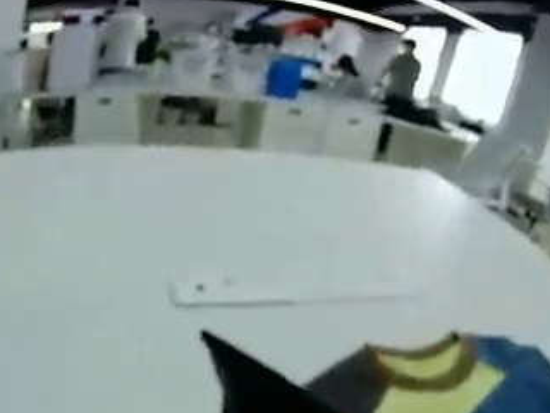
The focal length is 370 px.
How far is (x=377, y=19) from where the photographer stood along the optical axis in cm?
581.0

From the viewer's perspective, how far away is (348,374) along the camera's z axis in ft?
0.962

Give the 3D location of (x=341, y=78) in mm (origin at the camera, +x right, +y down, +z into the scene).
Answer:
(693, -1497, 4017)

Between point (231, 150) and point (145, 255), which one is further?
point (231, 150)

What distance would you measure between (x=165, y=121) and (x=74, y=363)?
4431 mm

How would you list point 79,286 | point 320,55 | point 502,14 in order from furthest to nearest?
point 320,55 > point 502,14 > point 79,286

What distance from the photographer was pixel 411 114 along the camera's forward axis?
2613mm

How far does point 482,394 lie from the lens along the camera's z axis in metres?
0.273

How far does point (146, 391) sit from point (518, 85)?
15.695 ft

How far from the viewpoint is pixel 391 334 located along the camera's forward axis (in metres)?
0.361

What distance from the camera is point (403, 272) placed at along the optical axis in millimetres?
483

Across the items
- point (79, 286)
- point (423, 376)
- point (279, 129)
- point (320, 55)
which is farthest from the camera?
point (320, 55)

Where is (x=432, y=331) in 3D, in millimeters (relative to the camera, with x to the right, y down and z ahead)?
(177, 139, 370)

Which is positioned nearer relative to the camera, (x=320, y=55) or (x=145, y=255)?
(x=145, y=255)

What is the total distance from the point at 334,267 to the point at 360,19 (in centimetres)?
661.0

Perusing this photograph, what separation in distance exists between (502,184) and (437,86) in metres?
3.695

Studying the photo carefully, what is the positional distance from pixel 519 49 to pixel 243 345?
17.628 ft

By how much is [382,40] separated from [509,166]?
15.383ft

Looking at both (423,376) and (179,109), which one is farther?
(179,109)

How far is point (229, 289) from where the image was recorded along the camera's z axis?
40.8cm

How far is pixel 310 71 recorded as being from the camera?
5.721m

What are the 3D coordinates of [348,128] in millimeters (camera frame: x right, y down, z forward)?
(466, -530, 2378)

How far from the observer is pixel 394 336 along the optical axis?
35.9 centimetres
